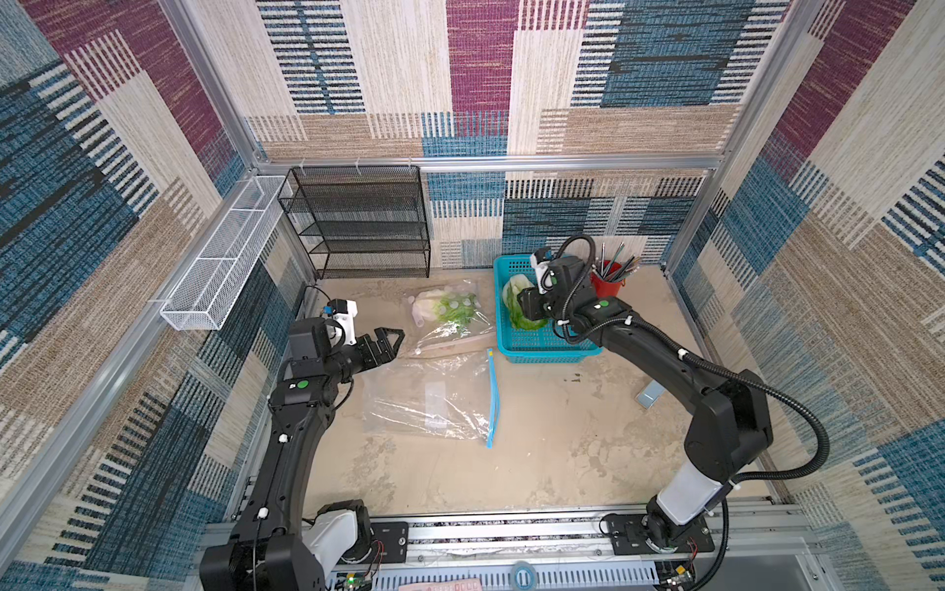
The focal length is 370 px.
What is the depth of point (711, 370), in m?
0.497
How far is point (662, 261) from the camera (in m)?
1.251
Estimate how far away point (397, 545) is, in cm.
74.3
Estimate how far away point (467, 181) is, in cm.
102.6
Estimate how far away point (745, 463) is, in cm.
47.5
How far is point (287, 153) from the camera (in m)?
0.944
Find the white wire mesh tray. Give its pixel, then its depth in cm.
(210, 288), 73.0 cm
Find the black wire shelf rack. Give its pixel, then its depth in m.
(346, 218), 1.114 m
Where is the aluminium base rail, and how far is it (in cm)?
(566, 544), 74.8 cm
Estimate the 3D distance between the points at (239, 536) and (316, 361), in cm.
25.3
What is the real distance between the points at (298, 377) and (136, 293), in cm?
31.5
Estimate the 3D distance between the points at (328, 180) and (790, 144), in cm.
108.1
